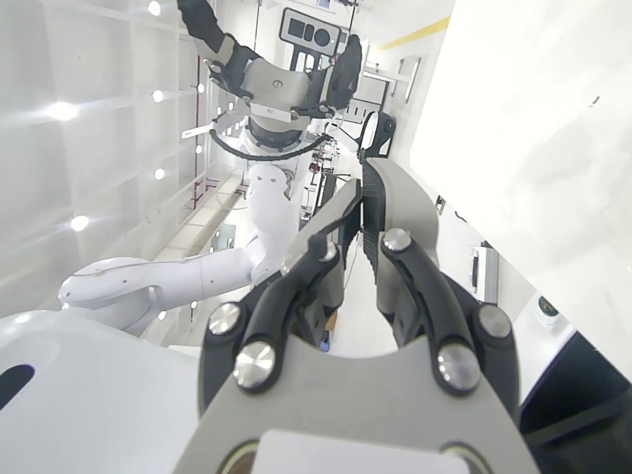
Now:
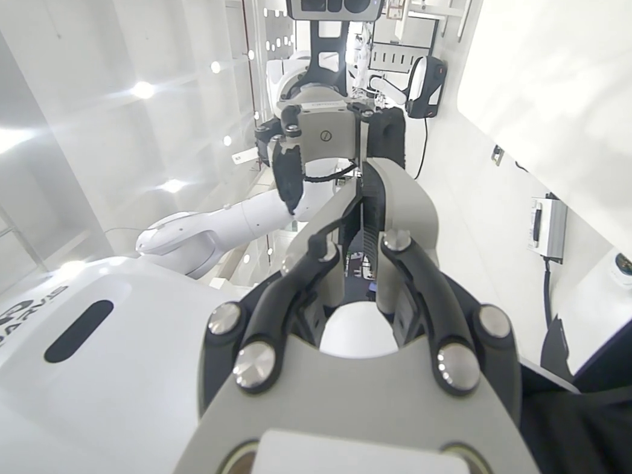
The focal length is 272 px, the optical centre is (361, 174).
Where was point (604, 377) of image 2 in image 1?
[537, 417]
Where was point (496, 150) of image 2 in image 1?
[438, 200]
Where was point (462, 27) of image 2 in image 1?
[408, 91]
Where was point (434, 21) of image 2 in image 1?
[385, 82]
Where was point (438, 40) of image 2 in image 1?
[388, 99]
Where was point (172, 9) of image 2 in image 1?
[117, 33]
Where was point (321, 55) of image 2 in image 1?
[311, 121]
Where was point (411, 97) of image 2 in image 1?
[363, 146]
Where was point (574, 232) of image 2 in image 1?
[505, 279]
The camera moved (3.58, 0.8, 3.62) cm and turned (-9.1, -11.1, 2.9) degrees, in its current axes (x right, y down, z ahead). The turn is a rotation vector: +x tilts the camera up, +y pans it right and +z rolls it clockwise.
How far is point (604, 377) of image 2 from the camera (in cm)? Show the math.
Same point in image 1: (537, 417)
Lens distortion: small
Without the rotation = (537, 417) rotated by (9.1, 11.1, -2.9) degrees = (606, 368)
Parallax in y = 368 − 377 = -9 px, too small to triangulate
Depth by eye ≈ 52.9 cm
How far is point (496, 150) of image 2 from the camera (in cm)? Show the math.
Same point in image 1: (438, 200)
Lens distortion: small
Without the rotation = (438, 200) rotated by (9.1, 11.1, -2.9) degrees = (499, 151)
Parallax in x = 499 − 496 = 3 px, too small to triangulate
Depth by eye ≈ 173.9 cm
